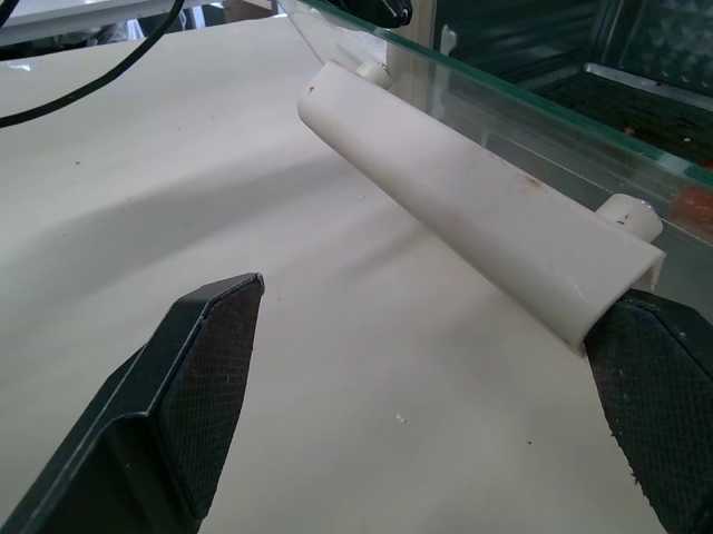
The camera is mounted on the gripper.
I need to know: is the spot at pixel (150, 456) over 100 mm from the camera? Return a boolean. False
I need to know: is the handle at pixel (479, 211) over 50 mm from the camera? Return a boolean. True
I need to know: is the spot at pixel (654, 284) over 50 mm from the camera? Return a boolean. True
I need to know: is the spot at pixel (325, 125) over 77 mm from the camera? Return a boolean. True
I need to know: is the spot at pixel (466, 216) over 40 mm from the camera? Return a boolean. True
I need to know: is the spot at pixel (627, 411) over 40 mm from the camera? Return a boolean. True
